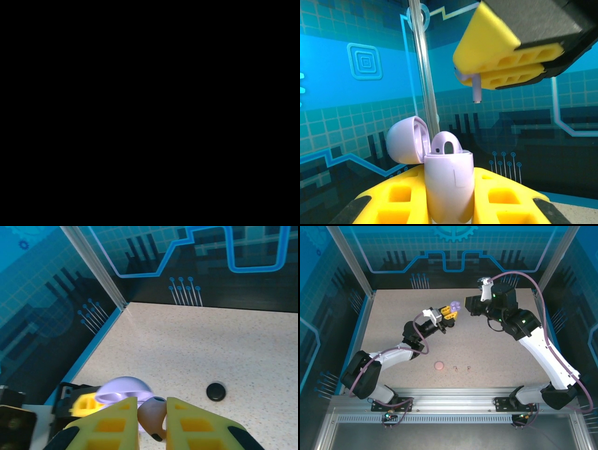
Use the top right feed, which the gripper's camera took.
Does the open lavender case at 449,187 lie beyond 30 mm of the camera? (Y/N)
Y

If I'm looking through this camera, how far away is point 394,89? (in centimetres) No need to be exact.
I'd say 69 cm.

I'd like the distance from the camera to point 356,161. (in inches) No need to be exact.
Roughly 21 in.

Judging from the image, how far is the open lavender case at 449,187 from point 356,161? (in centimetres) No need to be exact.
About 57 cm apart.

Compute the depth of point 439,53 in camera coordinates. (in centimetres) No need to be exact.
About 78 cm from the camera.

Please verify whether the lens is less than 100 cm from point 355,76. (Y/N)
Y

